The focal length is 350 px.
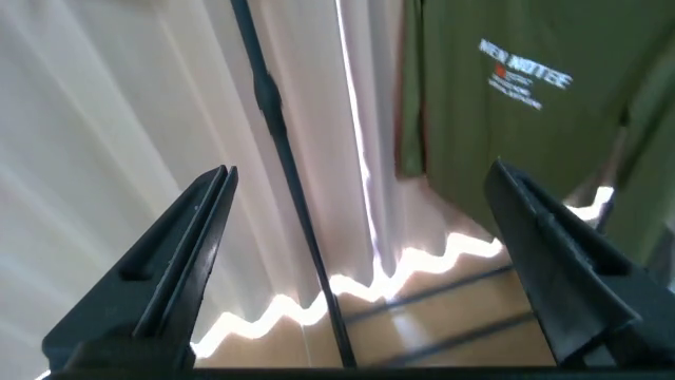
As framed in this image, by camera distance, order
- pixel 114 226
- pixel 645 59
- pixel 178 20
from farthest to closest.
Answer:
pixel 114 226, pixel 178 20, pixel 645 59

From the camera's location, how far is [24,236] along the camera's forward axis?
68.9 centimetres

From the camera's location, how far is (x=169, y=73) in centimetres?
56.8

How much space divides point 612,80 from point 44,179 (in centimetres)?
89.1

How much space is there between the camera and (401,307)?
104.2 centimetres

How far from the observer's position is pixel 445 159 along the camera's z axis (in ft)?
2.33

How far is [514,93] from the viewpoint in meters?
0.52

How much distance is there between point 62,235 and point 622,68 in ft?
3.20

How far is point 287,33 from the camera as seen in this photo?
1.879 ft

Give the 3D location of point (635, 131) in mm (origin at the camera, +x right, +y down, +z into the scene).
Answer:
(356, -68, 399)

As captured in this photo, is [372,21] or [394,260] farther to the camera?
[394,260]

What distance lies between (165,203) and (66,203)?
0.17 m

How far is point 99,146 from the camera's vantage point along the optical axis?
24.14 inches

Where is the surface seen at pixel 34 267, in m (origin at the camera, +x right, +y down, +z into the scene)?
(-0.651, 0.170, 0.742)

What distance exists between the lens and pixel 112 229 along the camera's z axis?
0.73m

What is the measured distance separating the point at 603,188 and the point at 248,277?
0.83 meters

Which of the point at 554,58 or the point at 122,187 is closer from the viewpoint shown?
the point at 554,58

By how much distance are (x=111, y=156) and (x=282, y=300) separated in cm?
67.5

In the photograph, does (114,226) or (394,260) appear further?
(394,260)

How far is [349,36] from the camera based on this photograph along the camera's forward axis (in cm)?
56.0

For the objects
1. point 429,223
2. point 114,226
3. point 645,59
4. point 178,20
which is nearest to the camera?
point 645,59

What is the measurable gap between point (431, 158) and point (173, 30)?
537mm

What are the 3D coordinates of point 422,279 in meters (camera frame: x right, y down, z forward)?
(0.283, 0.286, 1.093)
